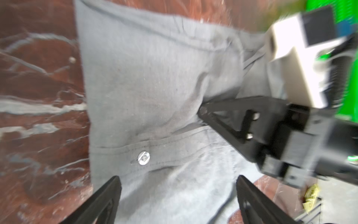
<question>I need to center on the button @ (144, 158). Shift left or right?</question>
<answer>left</answer>
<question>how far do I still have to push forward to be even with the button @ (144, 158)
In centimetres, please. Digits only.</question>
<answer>3.9</answer>
